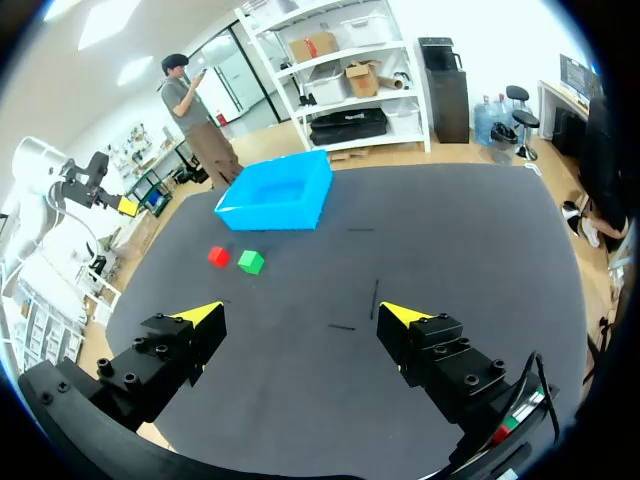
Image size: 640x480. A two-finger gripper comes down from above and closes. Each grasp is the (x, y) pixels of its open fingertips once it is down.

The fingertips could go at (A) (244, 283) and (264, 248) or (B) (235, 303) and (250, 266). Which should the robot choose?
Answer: A

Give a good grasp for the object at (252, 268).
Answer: [[237, 272], [272, 257]]

